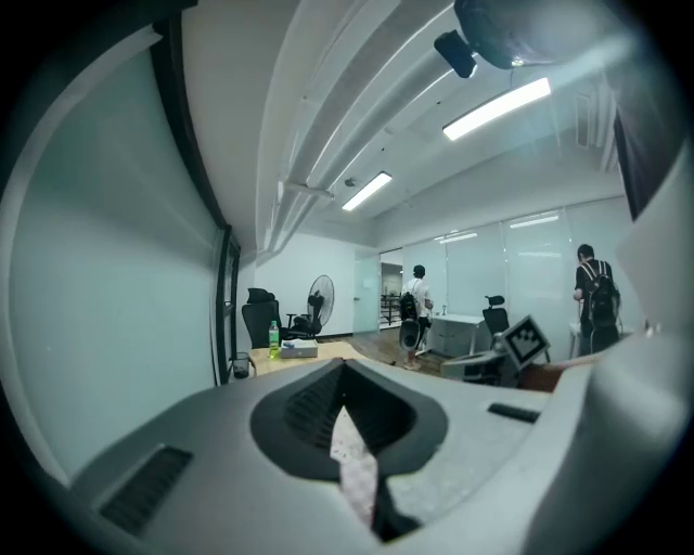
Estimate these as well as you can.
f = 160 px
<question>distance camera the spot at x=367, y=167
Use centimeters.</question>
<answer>Around 240.5 centimeters.</answer>
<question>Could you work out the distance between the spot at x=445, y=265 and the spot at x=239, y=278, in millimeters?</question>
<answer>~3441 millimeters</answer>
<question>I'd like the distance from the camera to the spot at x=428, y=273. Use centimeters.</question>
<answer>Maybe 312.0 centimeters.</answer>
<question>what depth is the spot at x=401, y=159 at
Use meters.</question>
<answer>Approximately 2.203 meters.</answer>
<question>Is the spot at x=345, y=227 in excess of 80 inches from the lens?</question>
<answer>Yes</answer>
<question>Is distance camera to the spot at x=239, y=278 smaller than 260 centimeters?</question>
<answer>Yes</answer>
